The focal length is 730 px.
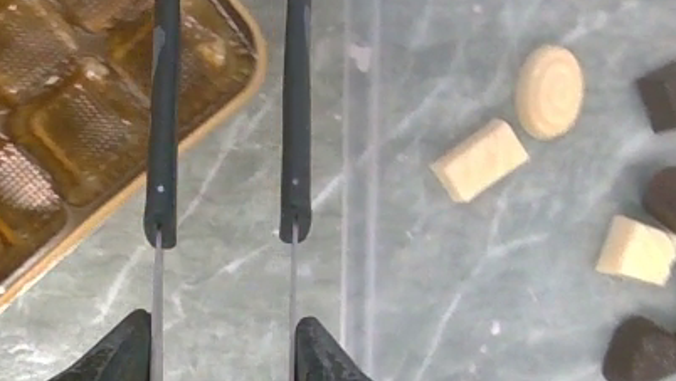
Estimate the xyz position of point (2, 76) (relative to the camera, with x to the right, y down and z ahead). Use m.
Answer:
(-0.134, -0.046, 0.280)

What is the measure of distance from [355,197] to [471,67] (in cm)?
7.4

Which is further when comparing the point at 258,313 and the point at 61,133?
the point at 258,313

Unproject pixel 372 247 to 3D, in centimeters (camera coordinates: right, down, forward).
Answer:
(1.4, 2.6, 32.3)

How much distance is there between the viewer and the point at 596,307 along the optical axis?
343 mm

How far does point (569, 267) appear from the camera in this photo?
13.37 inches

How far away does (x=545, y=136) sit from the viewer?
0.324 m

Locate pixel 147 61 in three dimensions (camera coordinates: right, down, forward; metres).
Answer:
(-0.077, -0.052, 0.289)

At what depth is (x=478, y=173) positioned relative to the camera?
313 millimetres

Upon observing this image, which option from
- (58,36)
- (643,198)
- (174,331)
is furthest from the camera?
(643,198)

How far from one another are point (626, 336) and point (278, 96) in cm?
18.9

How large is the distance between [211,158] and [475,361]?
0.495ft

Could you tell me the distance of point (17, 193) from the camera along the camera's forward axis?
28.4 cm

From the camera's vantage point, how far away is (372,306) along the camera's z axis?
1.067 feet

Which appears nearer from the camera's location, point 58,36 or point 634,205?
point 58,36

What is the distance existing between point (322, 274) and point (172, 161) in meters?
0.188

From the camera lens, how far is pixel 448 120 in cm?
32.5

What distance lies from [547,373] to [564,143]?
0.105 meters

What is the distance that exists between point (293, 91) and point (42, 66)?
0.174m

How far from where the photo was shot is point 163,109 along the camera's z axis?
140mm

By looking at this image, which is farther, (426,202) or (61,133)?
(426,202)

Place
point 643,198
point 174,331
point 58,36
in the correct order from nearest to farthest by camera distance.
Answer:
1. point 58,36
2. point 174,331
3. point 643,198

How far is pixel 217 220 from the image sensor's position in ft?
1.018
